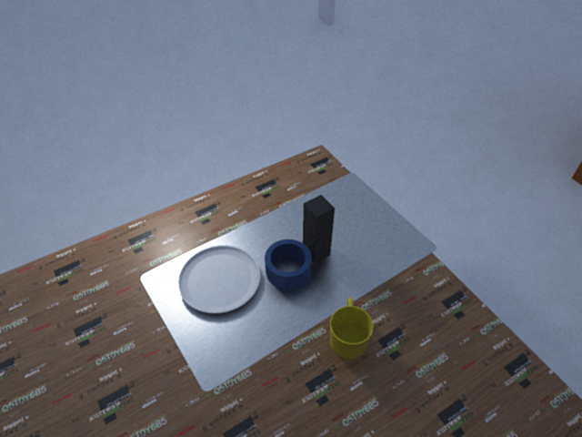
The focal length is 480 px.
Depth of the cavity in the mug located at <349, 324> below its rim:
5.8 centimetres
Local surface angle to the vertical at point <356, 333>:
89 degrees
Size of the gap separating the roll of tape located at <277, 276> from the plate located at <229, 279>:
1.2 centimetres
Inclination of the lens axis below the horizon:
48 degrees
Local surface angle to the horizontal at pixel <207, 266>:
0 degrees
